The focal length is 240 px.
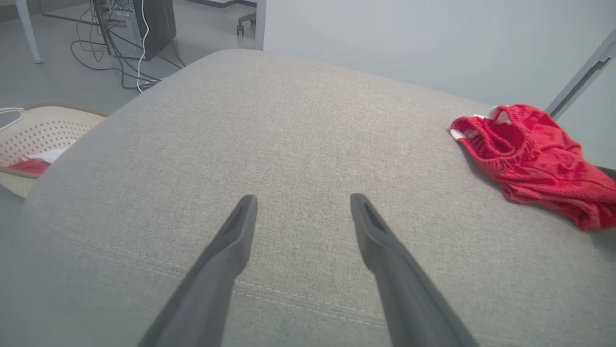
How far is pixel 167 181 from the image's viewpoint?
0.686ft

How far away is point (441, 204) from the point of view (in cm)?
23.2

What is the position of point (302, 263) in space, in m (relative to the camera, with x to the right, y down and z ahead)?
(-0.002, 0.073, 0.182)

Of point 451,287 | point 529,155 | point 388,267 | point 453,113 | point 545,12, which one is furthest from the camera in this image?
point 545,12

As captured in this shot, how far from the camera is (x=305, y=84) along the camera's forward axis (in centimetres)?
37.4

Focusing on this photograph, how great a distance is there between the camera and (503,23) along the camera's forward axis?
24.02 inches

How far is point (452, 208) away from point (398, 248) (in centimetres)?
19.5

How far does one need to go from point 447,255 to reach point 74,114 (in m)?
0.948

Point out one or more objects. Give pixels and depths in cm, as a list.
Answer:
- garment (534, 159): 24.1 cm

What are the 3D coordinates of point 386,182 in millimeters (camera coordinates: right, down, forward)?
(81, 15, 239)

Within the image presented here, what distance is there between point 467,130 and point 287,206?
0.852ft

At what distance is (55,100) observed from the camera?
3.211 feet

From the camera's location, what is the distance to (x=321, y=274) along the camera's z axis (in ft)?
0.589

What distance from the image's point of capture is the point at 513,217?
0.233 meters

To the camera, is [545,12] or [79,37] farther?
[79,37]

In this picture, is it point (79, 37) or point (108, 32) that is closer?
point (108, 32)

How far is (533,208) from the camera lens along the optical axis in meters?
0.245

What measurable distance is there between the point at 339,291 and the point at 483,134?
0.249 metres
